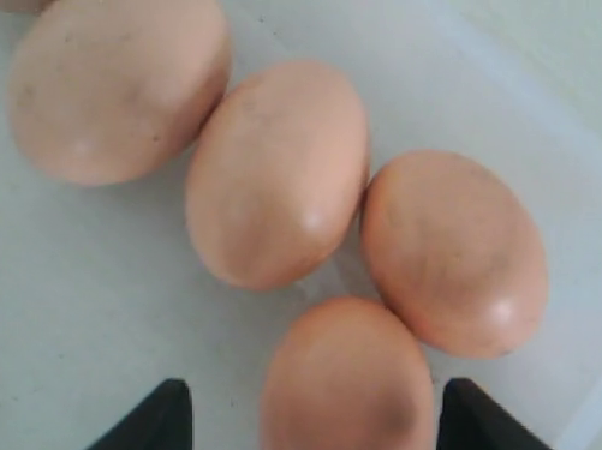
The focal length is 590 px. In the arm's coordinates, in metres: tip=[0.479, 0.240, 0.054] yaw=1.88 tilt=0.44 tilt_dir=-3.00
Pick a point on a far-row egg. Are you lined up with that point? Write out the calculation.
Far-row egg: at (347, 420)
Where the gripper would land: (321, 414)
Error right in the image ~ 0.005 m
Error up in the image ~ -0.001 m
Image right, in the arm's axes = (cos(yaw), sin(yaw)) = (cos(1.88), sin(1.88)) = (-0.304, 0.953)
Image up, in the arm's axes = (-sin(yaw), cos(yaw)) = (-0.953, -0.304)
Move = error right * image right + error up * image up = 0.005 * (-0.304, 0.953) + (-0.001) * (-0.953, -0.304) = (-0.001, 0.005) m
New position = tip + move = (0.479, 0.240) + (-0.001, 0.005) = (0.478, 0.245) m
Distance to move = sqrt((-0.001)**2 + 0.005**2) = 0.005 m
Lined up (within 0.02 m)? 0.005 < 0.02, so yes
